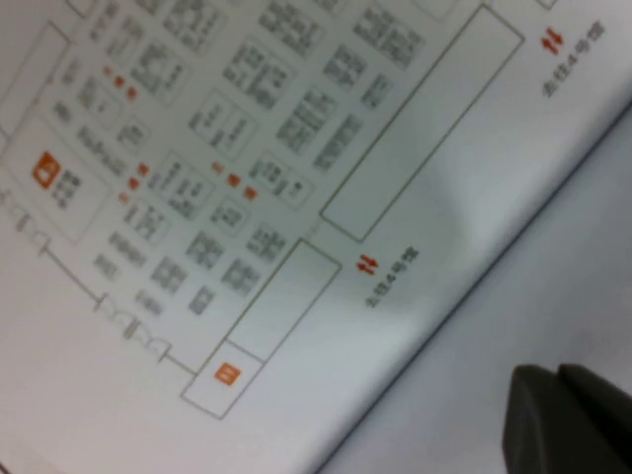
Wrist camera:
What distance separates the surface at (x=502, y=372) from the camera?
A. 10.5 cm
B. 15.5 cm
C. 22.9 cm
B
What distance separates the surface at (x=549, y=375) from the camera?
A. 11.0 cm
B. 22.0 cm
A
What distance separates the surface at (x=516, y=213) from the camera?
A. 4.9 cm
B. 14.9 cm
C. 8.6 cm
B
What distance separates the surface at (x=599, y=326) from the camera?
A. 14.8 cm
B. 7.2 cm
A
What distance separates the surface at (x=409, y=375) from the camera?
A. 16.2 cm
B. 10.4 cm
A
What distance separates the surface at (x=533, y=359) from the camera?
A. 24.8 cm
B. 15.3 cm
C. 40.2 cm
B
